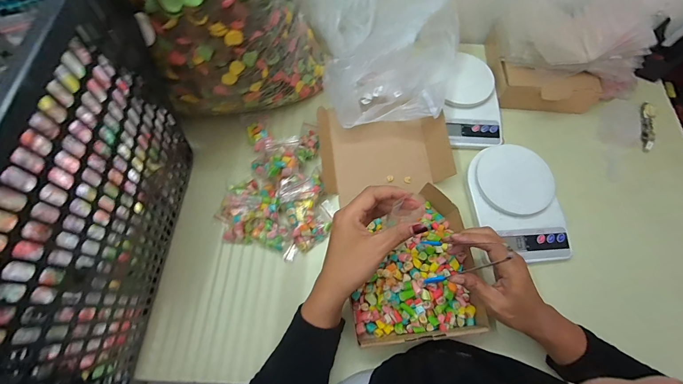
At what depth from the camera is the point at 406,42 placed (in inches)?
16.78

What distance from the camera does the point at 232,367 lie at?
1.288ft

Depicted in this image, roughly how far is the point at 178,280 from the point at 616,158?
715 mm

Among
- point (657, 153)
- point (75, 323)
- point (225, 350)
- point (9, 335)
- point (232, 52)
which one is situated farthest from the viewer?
point (657, 153)

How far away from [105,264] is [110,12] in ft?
0.722

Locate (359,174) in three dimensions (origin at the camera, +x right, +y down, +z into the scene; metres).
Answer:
(0.028, -0.028, 0.494)

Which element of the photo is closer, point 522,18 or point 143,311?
point 143,311

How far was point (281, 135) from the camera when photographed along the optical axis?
519mm

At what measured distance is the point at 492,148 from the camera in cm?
47.4

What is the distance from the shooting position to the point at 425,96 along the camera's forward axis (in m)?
0.446

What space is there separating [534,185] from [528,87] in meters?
0.161

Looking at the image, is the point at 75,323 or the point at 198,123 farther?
the point at 198,123

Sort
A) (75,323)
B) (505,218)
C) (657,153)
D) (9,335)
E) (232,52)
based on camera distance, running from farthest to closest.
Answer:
(657,153)
(505,218)
(232,52)
(75,323)
(9,335)

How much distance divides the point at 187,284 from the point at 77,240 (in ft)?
0.694

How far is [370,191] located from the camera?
1.068ft

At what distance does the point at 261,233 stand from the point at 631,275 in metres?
0.623

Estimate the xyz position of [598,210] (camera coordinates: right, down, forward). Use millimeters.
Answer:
(448, 32, 532)

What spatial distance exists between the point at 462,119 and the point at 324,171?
24.8 centimetres

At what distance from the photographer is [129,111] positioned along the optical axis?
29.5 centimetres

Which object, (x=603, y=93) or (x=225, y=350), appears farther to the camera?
(x=603, y=93)

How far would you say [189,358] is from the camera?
39.4cm

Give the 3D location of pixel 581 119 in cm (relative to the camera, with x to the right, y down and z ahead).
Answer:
(41.6, -12.6, 52.9)

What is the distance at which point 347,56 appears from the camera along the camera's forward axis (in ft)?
1.744
